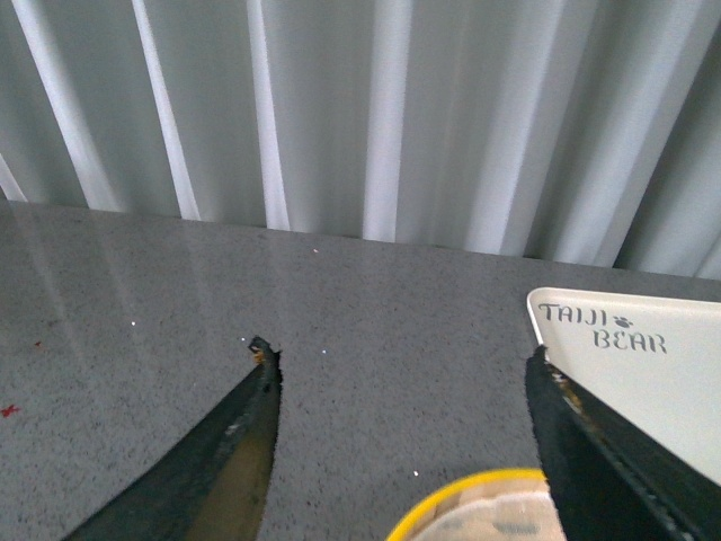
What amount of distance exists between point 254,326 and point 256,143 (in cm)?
25.8

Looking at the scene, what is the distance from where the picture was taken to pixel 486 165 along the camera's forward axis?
22.69 inches

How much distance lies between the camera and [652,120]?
19.27 inches

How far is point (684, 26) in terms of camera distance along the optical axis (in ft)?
1.440

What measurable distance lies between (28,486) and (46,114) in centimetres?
53.4

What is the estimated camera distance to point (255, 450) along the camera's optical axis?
0.078 metres

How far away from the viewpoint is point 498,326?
0.504 m

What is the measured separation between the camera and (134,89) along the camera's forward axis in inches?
23.40

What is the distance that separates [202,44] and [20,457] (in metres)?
0.477

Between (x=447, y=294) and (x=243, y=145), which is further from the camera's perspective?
(x=243, y=145)

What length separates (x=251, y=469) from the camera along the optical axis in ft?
0.253

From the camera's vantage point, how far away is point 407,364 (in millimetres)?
450

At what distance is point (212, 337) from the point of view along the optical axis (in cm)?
47.2

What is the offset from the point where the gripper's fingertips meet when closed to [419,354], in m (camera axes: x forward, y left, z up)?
(0.360, -0.053, -0.057)

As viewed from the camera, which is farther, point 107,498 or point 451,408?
point 451,408

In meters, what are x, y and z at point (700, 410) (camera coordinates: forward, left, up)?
(0.418, -0.320, -0.125)

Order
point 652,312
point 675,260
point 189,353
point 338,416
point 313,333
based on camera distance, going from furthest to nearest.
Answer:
1. point 675,260
2. point 652,312
3. point 313,333
4. point 189,353
5. point 338,416

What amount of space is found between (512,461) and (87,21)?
2.240ft

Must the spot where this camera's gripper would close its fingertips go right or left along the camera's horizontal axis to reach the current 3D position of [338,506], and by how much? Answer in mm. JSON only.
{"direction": "left", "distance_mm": 24}

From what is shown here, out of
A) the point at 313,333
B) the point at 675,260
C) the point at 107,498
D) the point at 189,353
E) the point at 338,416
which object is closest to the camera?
the point at 107,498

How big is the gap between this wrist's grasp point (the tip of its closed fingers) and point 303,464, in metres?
0.286

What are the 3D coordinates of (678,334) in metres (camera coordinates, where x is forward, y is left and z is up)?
(0.508, -0.365, -0.065)

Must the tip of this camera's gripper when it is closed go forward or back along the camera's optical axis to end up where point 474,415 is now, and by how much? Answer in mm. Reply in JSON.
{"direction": "forward", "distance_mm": 294}

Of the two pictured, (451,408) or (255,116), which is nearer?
(451,408)

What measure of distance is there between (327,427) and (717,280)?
570 millimetres

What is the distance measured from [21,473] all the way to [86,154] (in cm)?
46.1

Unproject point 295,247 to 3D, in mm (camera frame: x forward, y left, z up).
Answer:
(633, 89, 42)
